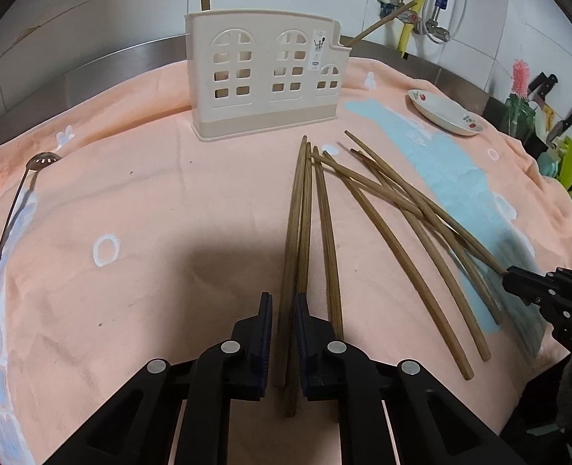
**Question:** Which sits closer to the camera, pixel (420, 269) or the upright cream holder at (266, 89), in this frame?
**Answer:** Pixel (420, 269)

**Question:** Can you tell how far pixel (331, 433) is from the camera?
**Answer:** 0.089m

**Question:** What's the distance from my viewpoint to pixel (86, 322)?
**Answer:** 0.105m

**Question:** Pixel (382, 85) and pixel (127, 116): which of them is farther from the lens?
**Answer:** Pixel (382, 85)

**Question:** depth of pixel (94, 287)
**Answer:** 0.121m

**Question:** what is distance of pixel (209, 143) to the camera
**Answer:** 0.232m

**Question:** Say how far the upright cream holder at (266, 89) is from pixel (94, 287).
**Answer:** 0.238m

